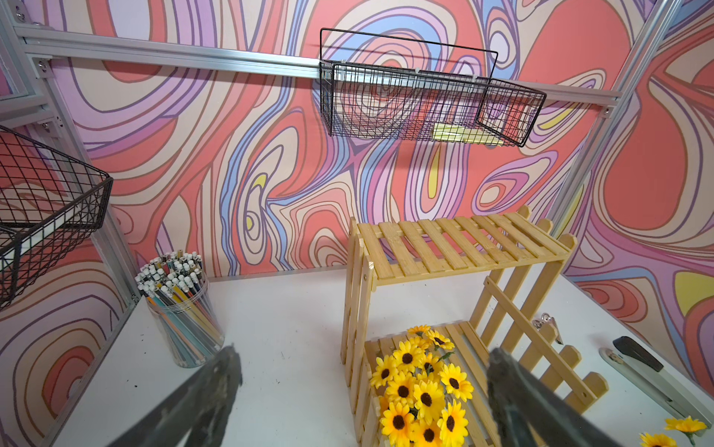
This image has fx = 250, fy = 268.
How far is pixel (449,329) from me, looking through this camera, in cm?
=> 54
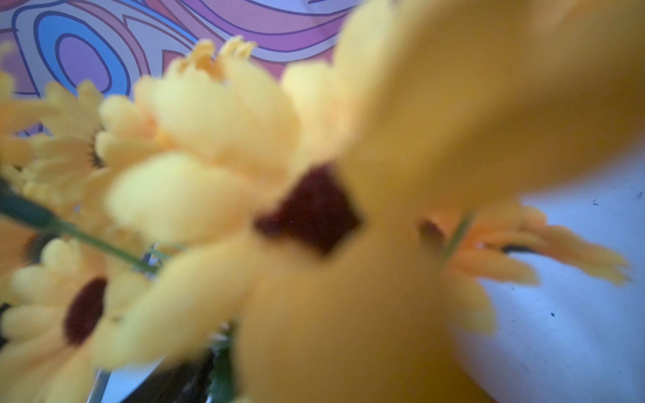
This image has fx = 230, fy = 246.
How far is pixel (559,322) from me, looking through this camera, in cm?
=> 15
